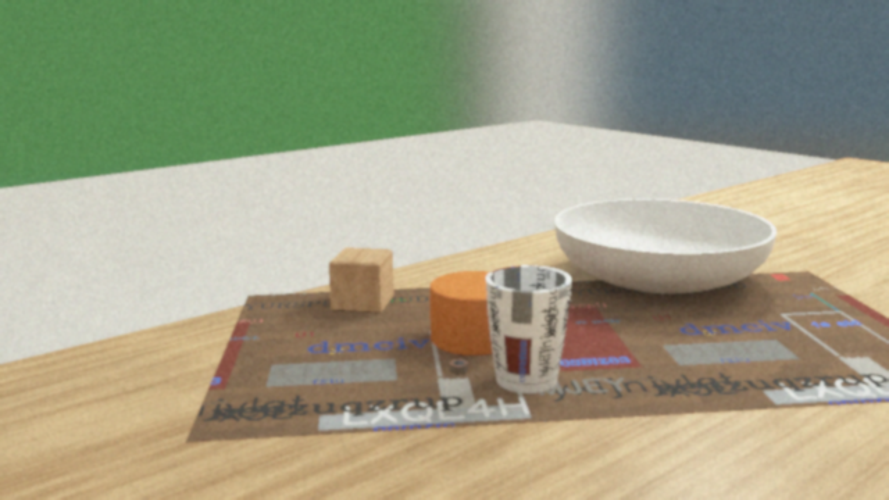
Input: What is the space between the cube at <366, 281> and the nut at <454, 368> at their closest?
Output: 100 millimetres
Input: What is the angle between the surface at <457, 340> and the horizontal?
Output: 90°
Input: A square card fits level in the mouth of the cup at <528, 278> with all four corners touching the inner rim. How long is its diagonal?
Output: 41 millimetres
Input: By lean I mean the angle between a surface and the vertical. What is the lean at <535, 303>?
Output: 3°
